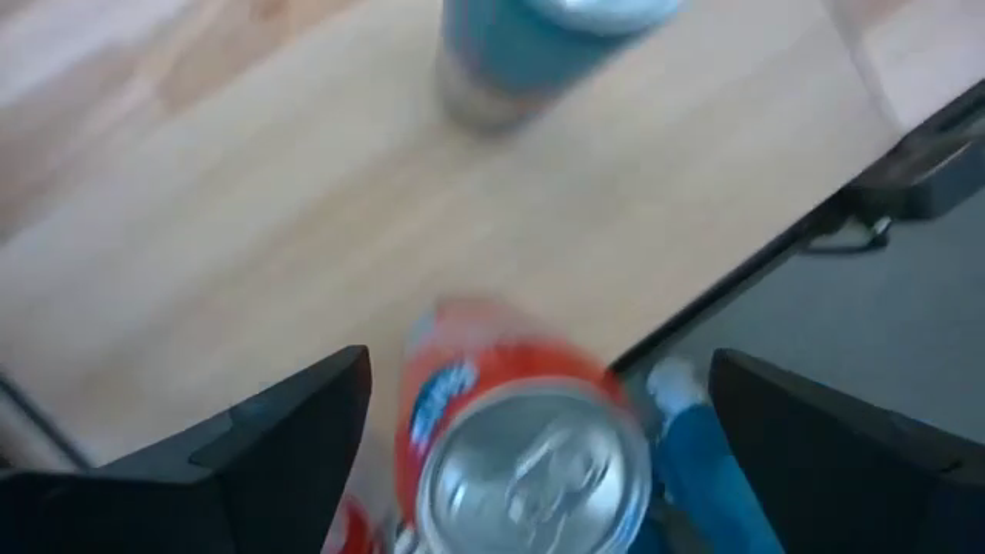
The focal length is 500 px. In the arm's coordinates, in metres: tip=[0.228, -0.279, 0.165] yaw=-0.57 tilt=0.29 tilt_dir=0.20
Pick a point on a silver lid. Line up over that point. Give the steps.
Silver lid: at (531, 463)
Going straight down, the gripper lands at: (542, 368)
Offset right in the image ≈ -0.003 m
Offset up in the image ≈ -0.021 m
Image right, in the arm's axes = (cos(yaw), sin(yaw)) = (cos(-0.57), sin(-0.57)) = (0.842, -0.540)
Image up, in the arm's axes = (-sin(yaw), cos(yaw)) = (0.540, 0.842)
Move = offset right × image right + offset up × image up = -0.003 × (0.842, -0.540) + (-0.021) × (0.540, 0.842) = (-0.014, -0.016) m
Target = tip + move = (0.228, -0.279) + (-0.014, -0.016) = (0.214, -0.295) m
Distance to move = √((-0.014)² + (-0.016)²) = 0.021 m
Already lined up (within 0.02 m)? 0.021 ≥ 0.02, so no
